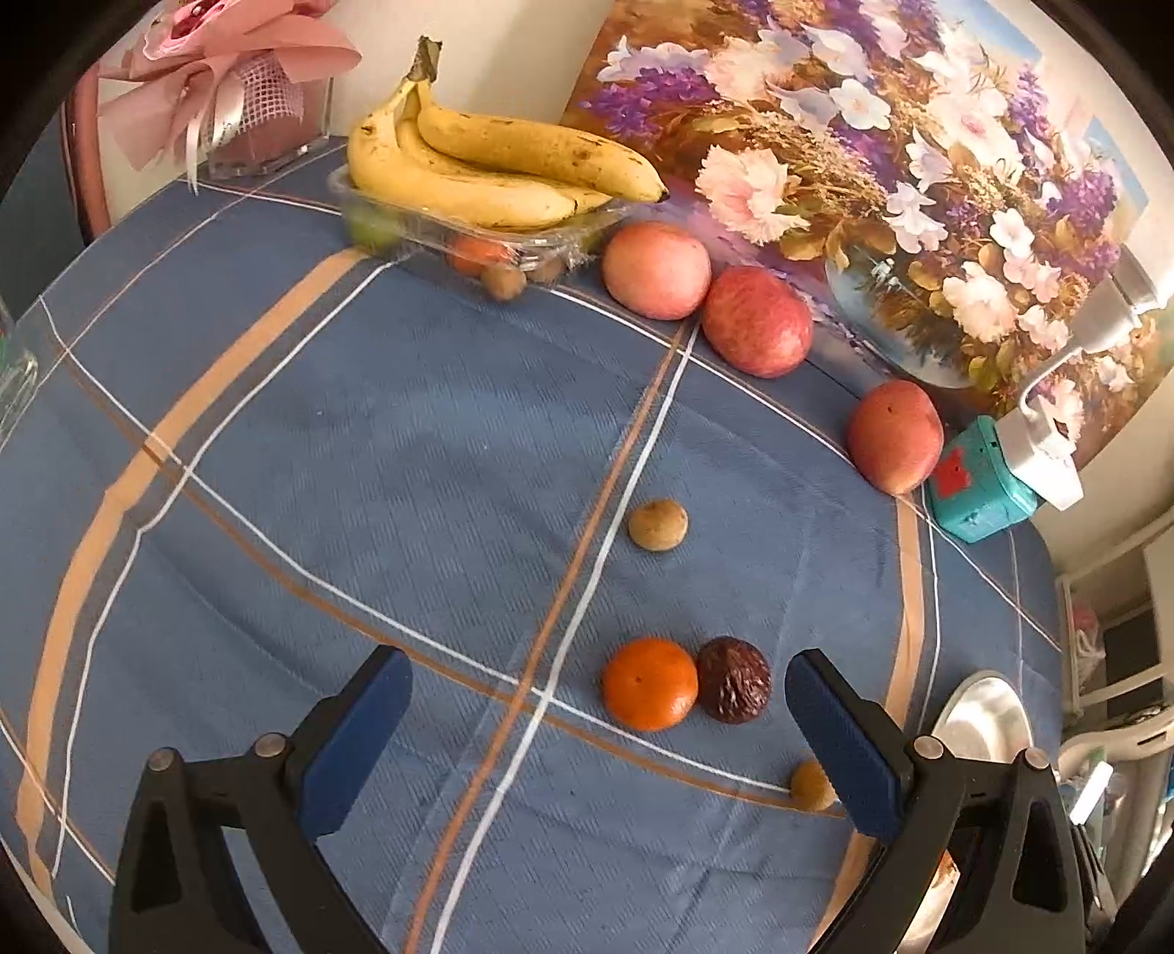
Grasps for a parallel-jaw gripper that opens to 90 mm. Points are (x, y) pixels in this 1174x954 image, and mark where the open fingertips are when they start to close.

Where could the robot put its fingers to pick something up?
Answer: [[650, 488], [656, 571]]

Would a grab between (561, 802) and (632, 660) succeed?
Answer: No

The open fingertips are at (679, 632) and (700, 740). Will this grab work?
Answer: Yes

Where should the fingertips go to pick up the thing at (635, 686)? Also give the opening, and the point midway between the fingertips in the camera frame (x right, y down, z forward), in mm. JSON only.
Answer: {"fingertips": [[677, 619], [682, 753]], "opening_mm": 58, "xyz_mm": [36, 70, 175]}

